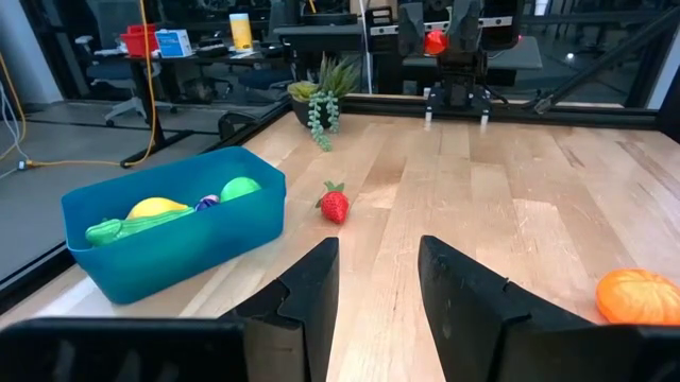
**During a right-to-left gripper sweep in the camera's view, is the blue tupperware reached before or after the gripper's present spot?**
After

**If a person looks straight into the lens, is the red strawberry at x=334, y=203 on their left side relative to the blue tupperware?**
Yes

